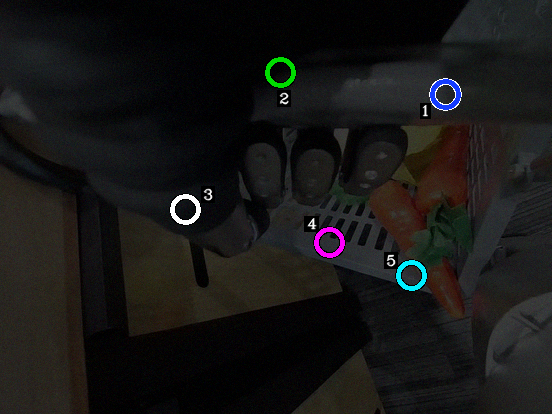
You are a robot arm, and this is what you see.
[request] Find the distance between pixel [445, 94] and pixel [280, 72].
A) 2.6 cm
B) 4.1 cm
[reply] B
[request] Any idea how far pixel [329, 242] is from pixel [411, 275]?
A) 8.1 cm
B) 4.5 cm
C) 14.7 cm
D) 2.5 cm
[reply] A
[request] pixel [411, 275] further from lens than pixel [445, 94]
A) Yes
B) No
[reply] A
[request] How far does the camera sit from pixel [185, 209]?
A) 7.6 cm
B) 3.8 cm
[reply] A
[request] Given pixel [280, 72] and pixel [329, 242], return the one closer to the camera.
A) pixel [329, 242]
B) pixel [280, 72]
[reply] B
